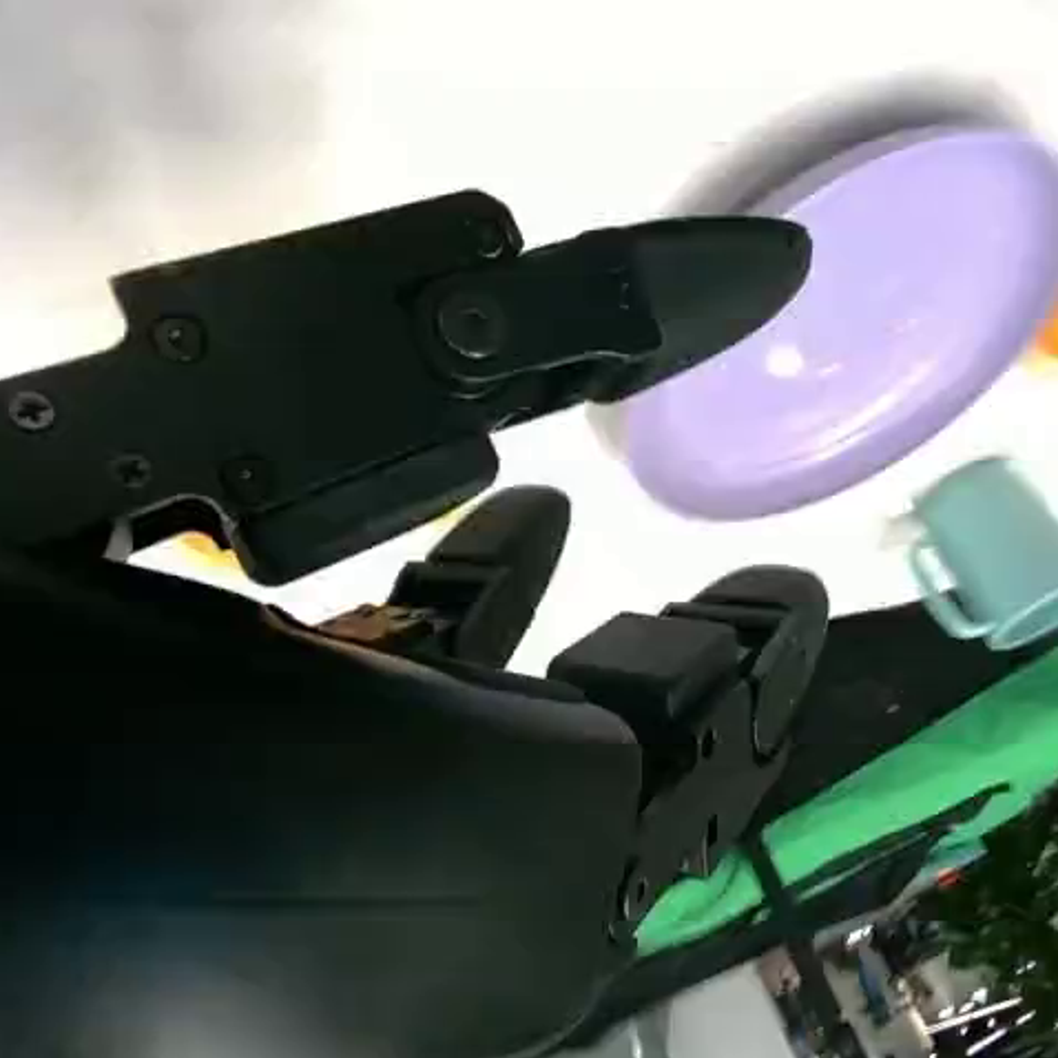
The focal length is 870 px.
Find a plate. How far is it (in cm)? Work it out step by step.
Pixel: (875, 333)
Edges: (715, 519), (1006, 131)
Size in pixels = sqrt((1006 - 715)**2 + (519 - 131)**2) = 485 px
Physical size ~ 18.5 cm
Distance = focal length * physical size / size in pixels = 870 * 18.5 / 485 = 33.2 cm
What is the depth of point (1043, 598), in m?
0.486
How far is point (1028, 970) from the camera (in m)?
3.884
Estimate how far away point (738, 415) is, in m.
0.368
